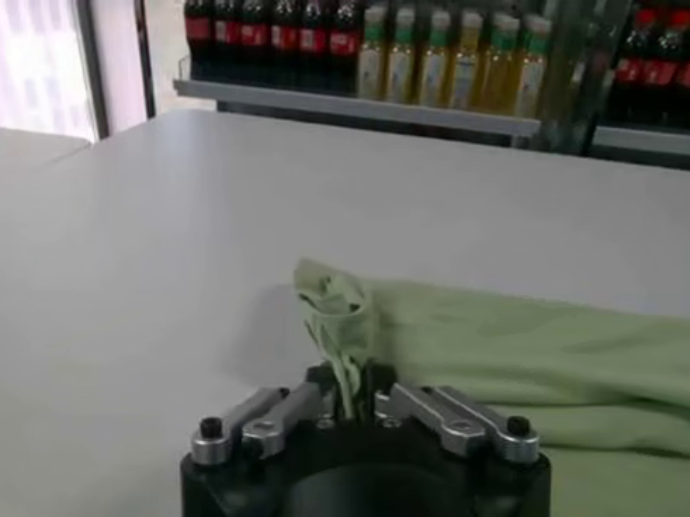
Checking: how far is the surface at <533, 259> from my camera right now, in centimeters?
approx. 36.7 cm
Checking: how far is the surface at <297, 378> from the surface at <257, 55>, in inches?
approx. 41.3 in
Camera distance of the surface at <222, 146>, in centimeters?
approx. 52.7 cm
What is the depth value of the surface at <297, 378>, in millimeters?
approx. 238 mm
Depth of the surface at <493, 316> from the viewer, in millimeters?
approx. 278 mm
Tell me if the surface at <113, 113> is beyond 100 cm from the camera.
yep
